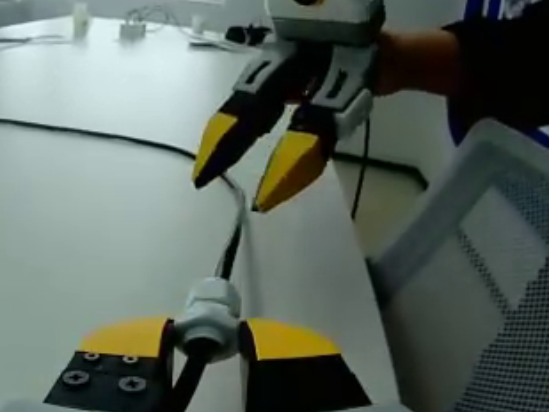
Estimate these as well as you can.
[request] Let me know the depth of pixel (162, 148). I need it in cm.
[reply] Around 44.8 centimetres.
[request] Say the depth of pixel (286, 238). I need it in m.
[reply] Around 0.342 metres.
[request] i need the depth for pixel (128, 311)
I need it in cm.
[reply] Around 22.8 centimetres.
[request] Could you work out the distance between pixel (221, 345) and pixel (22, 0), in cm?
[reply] Around 291.6 centimetres.
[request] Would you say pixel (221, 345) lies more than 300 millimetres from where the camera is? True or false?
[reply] False.
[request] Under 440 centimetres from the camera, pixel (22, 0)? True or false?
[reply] True.
